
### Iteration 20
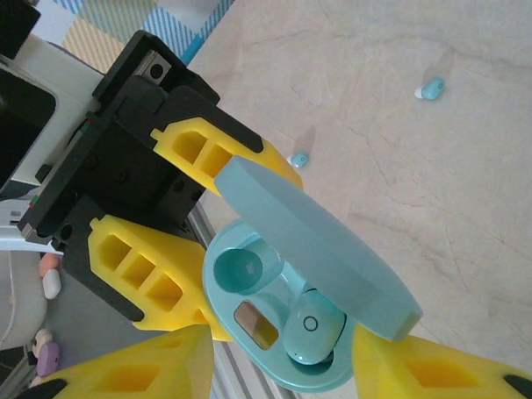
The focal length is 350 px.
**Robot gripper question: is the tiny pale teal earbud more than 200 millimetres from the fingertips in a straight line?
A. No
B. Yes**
B

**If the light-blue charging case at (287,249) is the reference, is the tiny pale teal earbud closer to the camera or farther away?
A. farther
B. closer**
A

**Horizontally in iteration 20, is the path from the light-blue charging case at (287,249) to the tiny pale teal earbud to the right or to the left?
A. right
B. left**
A

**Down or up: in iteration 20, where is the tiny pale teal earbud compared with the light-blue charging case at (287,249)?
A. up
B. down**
A


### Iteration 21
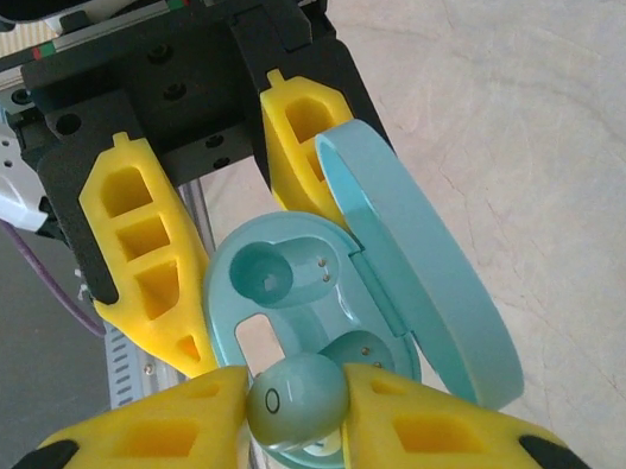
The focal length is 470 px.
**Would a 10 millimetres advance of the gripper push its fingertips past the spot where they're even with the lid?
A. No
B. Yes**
A

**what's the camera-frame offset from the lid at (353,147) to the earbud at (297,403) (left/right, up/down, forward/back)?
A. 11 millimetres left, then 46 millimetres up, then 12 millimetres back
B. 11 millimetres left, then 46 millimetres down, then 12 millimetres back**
B

